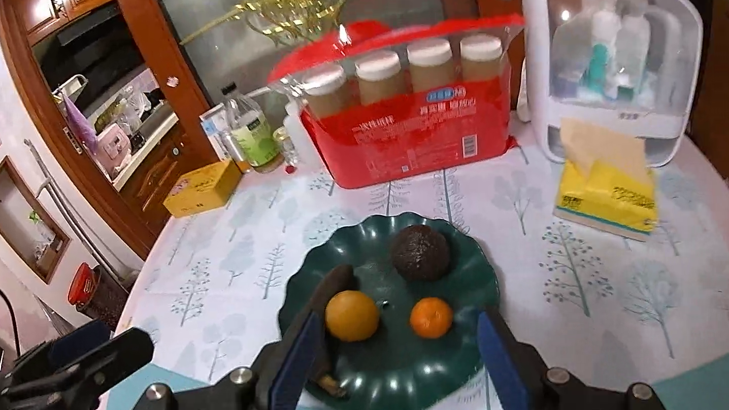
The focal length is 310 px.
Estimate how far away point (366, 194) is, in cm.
46.9
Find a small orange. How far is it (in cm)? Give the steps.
Pixel: (432, 314)
Endpoints: (409, 315), (452, 320)
Apparent size = sqrt((452 - 409)**2 + (320 - 315)**2) = 43 px
Actual size ~ 4.0 cm
Depth = focal length * actual size / apparent size = 310 * 4.0 / 43 = 28.8 cm
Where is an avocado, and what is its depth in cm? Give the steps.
Pixel: (421, 252)
Endpoints: (390, 252), (449, 252)
Apparent size = 449 - 390 = 59 px
Actual size ~ 6.2 cm
Depth = focal length * actual size / apparent size = 310 * 6.2 / 59 = 32.6 cm
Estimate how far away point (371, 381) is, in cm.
27.8
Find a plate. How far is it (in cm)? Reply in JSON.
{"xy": [392, 374], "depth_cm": 27.9}
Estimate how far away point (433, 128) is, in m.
0.39
